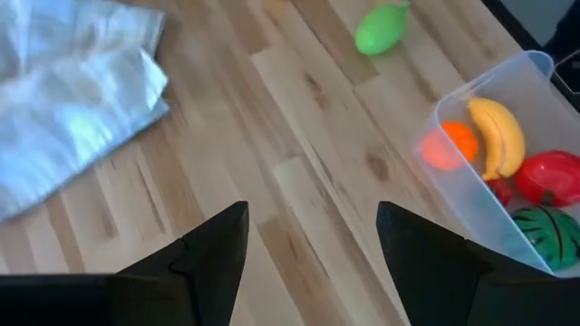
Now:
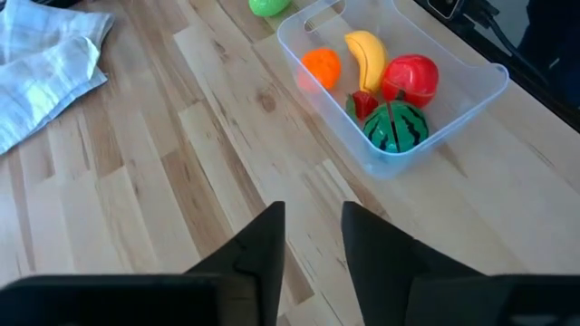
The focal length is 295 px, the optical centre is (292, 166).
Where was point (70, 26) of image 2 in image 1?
[110, 25]
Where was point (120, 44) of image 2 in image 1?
[177, 56]
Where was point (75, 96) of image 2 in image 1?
[133, 131]
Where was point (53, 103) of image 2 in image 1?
[106, 140]
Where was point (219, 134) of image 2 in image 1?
[326, 203]
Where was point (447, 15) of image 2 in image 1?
[575, 90]
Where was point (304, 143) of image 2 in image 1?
hidden
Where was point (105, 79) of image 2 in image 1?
[167, 107]
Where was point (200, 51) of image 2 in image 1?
[289, 85]
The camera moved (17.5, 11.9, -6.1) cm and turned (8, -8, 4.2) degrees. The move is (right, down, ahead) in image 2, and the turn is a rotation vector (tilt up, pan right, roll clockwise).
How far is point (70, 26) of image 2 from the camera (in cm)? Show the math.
Same point in image 1: (110, 25)
Lens distortion: small
Corrected for the turn = (110, 25) rotated by (-8, 8, -4.2) degrees = (163, 91)
Disparity in x = 163 - 70 = 93 px
Pixels from centre = 163 - 292 = -129 px
Depth = (focal length * move right - pixels from centre * move ahead) / disparity = (295 * 17.5 - (-129) * (-6.1)) / 93 = (5162.5 - 786.9) / 93 = 4375.6 / 93 = 47.0 cm
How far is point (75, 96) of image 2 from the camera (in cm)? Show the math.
Same point in image 1: (133, 131)
Lens distortion: small
Corrected for the turn = (133, 131) rotated by (-8, 8, -4.2) degrees = (183, 183)
Disparity in x = 183 - 75 = 108 px
Pixels from centre = 183 - 292 = -109 px
Depth = (focal length * move right - pixels from centre * move ahead) / disparity = (295 * 17.5 - (-109) * (-6.1)) / 108 = (5162.5 - 664.9) / 108 = 4497.6 / 108 = 41.6 cm
